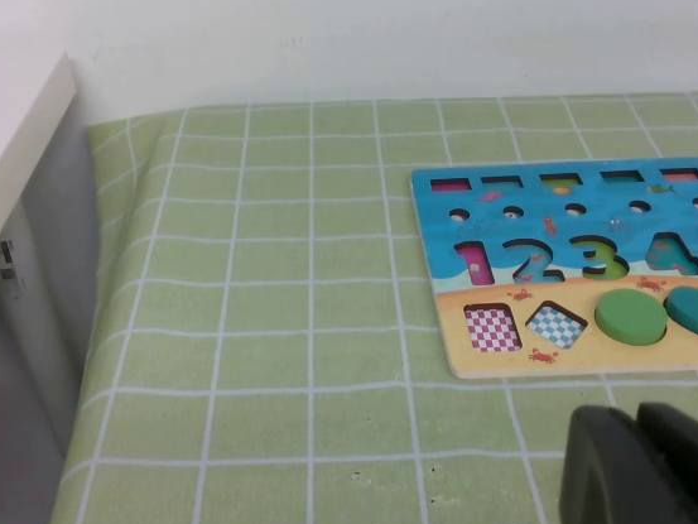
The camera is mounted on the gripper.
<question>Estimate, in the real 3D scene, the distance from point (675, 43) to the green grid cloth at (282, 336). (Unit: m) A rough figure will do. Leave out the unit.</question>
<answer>0.43</answer>
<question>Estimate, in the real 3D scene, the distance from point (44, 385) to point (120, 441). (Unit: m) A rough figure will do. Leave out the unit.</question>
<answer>0.45</answer>
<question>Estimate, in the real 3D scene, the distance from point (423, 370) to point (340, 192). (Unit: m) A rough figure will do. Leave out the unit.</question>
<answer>0.17</answer>
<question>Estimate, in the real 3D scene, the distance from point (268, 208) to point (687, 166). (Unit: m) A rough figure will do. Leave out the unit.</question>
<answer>0.30</answer>
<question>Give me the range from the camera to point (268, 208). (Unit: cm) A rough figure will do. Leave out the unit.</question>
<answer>52</answer>
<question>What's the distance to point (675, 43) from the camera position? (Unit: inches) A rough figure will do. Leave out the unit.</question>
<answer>25</answer>
